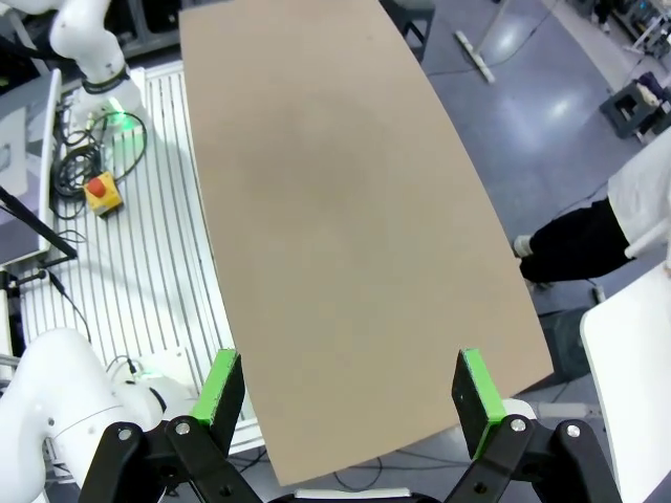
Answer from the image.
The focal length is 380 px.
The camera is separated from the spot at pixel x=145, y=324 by 741mm.
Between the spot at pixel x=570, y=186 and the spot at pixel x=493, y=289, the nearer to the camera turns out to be the spot at pixel x=493, y=289.
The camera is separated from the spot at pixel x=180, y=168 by 868mm.
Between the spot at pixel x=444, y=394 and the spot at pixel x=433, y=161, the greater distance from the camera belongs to the spot at pixel x=433, y=161.
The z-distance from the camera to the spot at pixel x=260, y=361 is 627mm.
